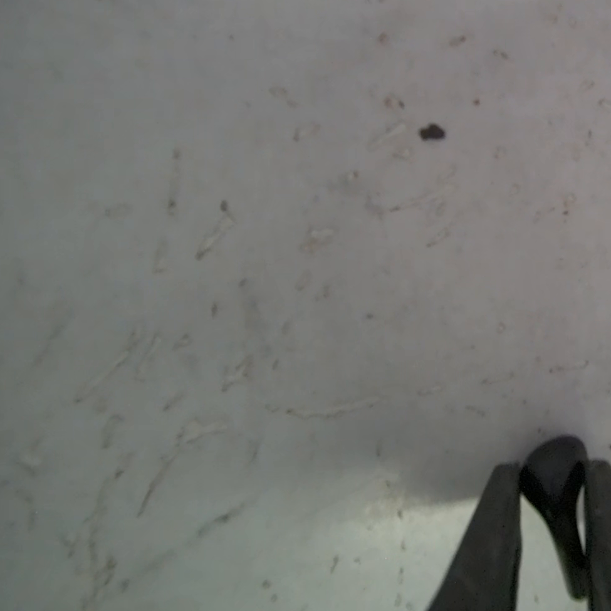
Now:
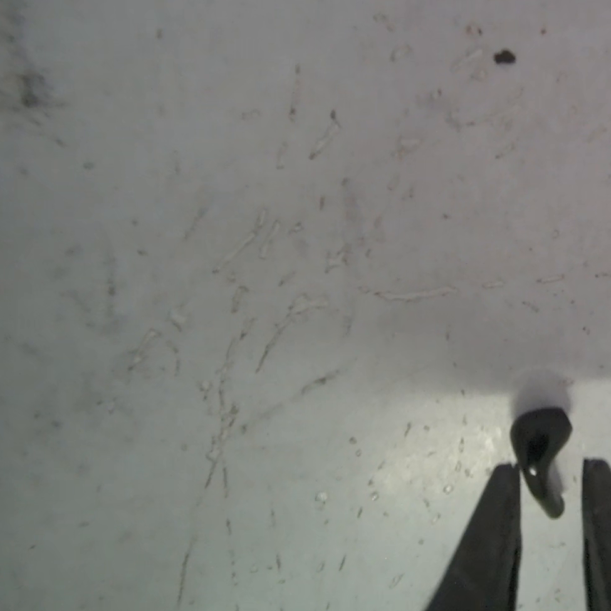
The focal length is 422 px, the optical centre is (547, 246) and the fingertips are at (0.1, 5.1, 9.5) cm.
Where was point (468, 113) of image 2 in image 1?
[391, 197]
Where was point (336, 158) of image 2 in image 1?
[230, 256]
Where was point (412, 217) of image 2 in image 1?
[328, 319]
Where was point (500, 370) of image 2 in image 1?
[442, 486]
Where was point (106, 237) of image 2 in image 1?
out of view
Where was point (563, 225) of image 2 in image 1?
[510, 317]
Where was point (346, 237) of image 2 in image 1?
[247, 347]
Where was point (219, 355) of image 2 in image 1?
[88, 501]
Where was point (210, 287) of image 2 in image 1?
[72, 420]
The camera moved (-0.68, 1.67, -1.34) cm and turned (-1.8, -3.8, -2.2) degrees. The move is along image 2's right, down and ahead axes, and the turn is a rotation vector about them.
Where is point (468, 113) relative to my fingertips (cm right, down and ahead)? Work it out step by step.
Match in image 1: (391, 197)
Lens distortion: small, but non-square pixels can throw off triangulation
Estimated depth ≈ 10.2 cm
Right of the camera ≈ -1.9 cm
Down from the camera ≈ -3.0 cm
Offset = (right, down, depth) - fingertips = (-1.9, -3.0, 10.2) - (0.1, 5.1, 9.5) = (-2.0, -8.1, 0.7) cm
Between the fingers? no
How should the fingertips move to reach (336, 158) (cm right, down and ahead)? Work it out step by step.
Match in image 1: (230, 256)
Lens distortion: small, but non-square pixels can throw off triangulation
Estimated depth ≈ 10.1 cm
Right of the camera = (x - centre x) · depth / focal length = (336 - 547) · 10.1 / 422 = -5.0 cm
Down from the camera = (y - centre y) · depth / focal length = (158 - 246) · 10.1 / 422 = -2.1 cm
Offset = (right, down, depth) - fingertips = (-5.0, -2.1, 10.1) - (0.1, 5.1, 9.5) = (-5.1, -7.2, 0.6) cm
Between the fingers? no
